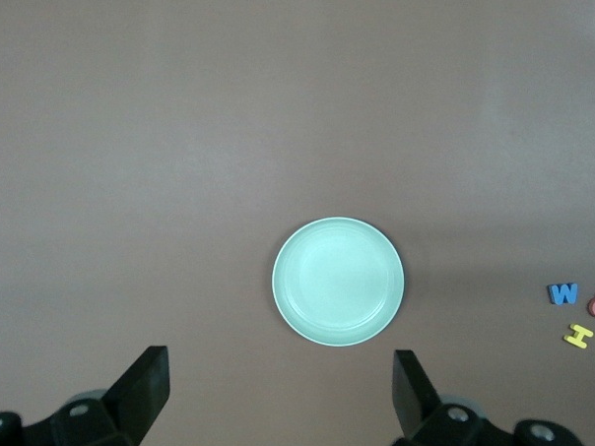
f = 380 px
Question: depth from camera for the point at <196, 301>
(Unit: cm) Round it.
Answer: roughly 62 cm

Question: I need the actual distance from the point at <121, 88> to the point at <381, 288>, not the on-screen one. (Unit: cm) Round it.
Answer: roughly 52 cm

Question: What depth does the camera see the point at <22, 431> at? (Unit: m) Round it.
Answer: roughly 0.10 m

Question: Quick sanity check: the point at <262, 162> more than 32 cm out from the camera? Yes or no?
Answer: yes

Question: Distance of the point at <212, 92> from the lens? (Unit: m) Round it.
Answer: roughly 0.60 m

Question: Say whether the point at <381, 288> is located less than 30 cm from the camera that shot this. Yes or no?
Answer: no

